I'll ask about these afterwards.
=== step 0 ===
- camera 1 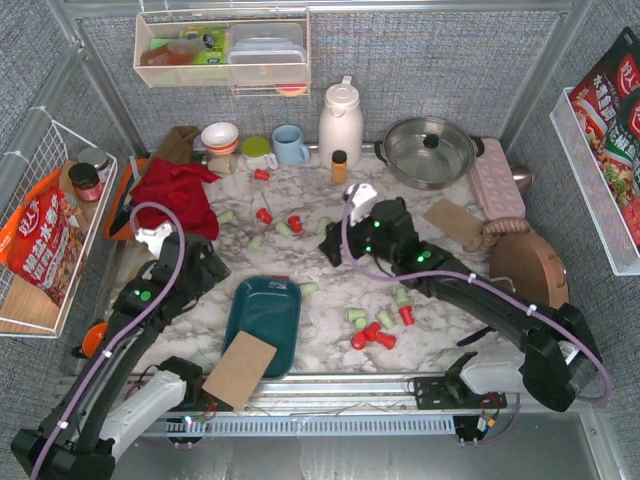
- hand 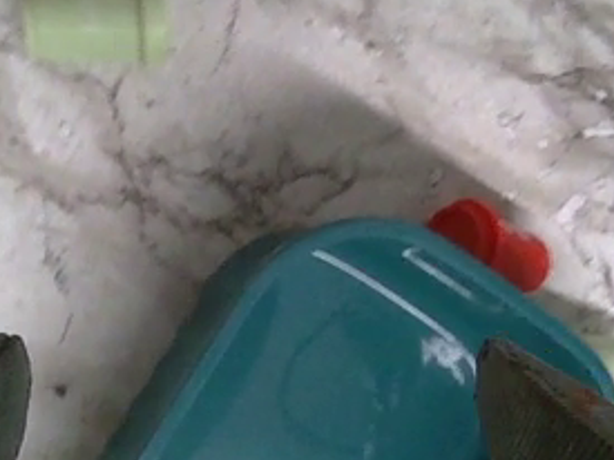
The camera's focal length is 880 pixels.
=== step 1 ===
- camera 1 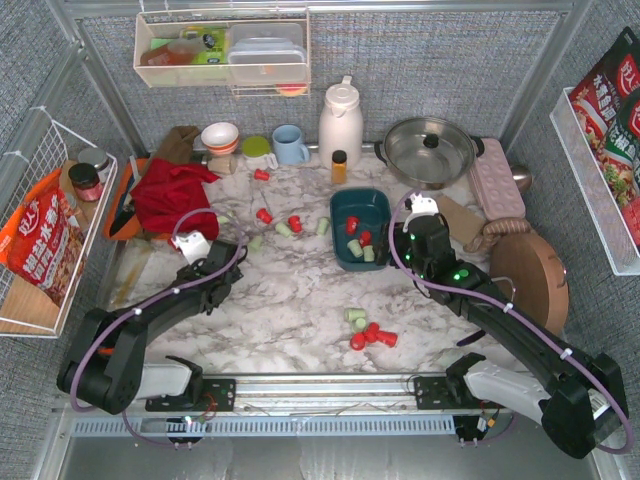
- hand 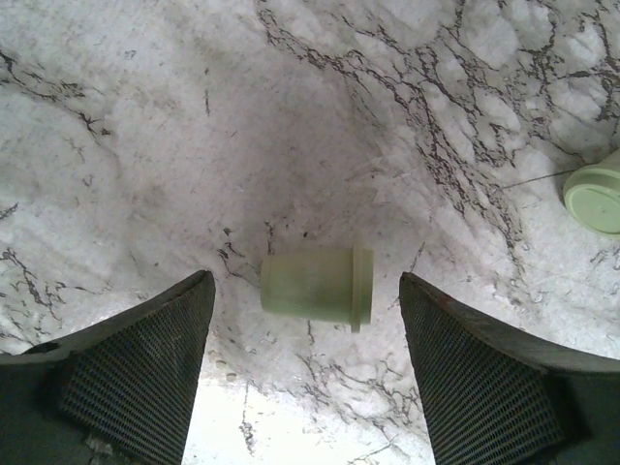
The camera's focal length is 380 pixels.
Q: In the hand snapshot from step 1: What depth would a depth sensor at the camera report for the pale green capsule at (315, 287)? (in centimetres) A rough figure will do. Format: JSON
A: {"value_cm": 14}
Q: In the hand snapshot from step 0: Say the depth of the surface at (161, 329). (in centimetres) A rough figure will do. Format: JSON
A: {"value_cm": 31}
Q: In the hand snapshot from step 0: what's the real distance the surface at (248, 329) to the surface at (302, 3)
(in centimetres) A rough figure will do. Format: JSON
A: {"value_cm": 12}
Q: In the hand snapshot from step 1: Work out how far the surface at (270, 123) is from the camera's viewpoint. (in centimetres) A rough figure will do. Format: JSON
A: {"value_cm": 16}
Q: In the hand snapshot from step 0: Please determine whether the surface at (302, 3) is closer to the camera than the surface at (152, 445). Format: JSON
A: {"value": false}
